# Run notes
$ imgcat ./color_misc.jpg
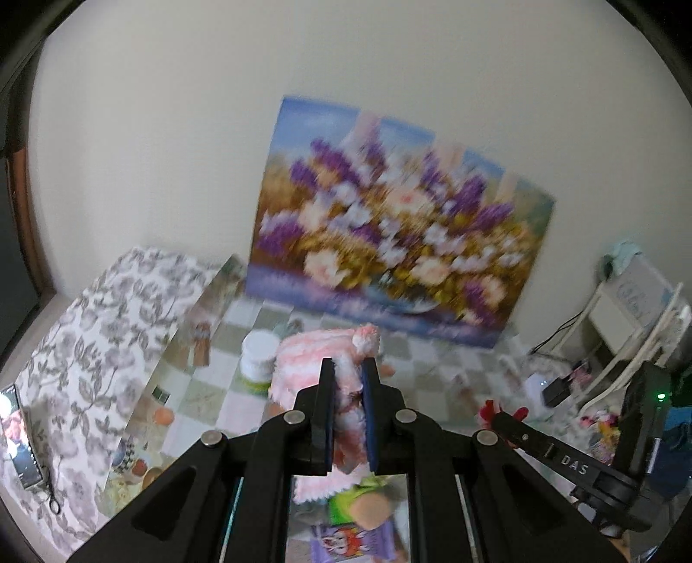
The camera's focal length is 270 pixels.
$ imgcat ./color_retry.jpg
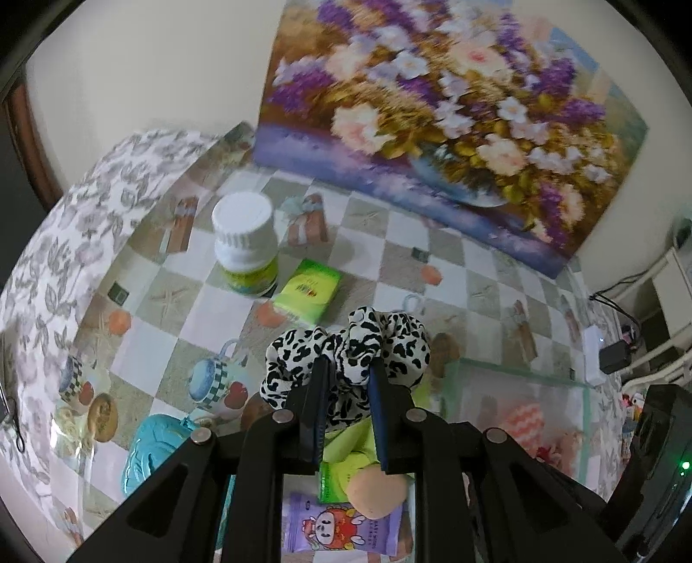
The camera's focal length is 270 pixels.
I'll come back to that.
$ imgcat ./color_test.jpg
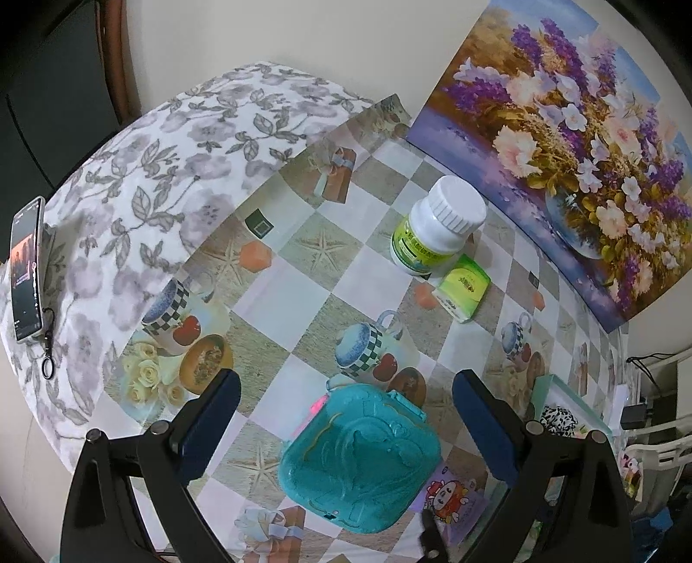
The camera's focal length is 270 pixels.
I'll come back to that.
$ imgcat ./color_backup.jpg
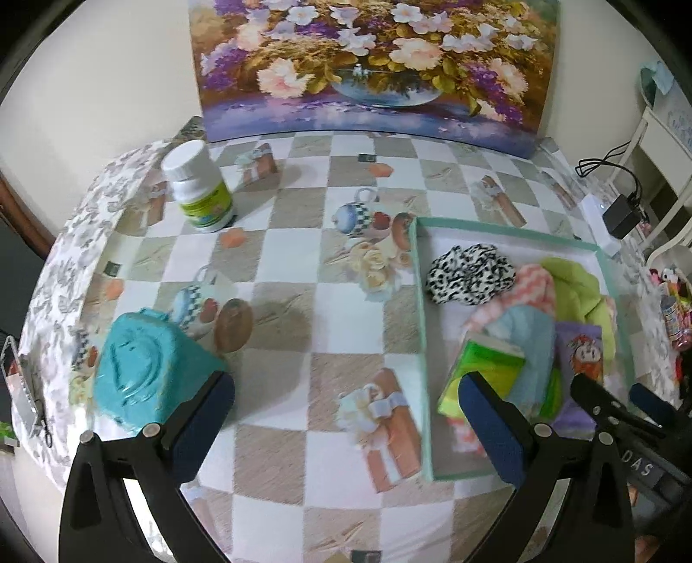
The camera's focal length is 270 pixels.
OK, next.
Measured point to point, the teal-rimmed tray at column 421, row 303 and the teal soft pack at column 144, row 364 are 205 millimeters apart.
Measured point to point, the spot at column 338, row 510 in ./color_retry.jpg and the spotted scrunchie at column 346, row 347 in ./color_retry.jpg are 170 millimeters apart.
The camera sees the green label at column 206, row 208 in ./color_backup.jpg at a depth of 242 millimeters.
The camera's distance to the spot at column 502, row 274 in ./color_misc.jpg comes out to 502 millimeters.
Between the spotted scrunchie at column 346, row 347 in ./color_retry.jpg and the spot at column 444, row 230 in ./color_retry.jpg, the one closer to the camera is the spotted scrunchie at column 346, row 347 in ./color_retry.jpg.
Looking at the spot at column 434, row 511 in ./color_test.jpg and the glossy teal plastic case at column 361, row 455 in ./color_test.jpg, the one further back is the spot at column 434, row 511 in ./color_test.jpg.
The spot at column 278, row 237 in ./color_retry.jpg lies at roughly 311 millimeters from the camera.
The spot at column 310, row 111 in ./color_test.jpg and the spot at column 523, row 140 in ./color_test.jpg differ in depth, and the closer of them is the spot at column 523, row 140 in ./color_test.jpg.
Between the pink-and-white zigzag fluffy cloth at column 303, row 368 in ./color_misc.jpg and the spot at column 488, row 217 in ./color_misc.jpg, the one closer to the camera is the pink-and-white zigzag fluffy cloth at column 303, row 368 in ./color_misc.jpg.
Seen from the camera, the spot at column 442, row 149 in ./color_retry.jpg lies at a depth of 307 millimeters.
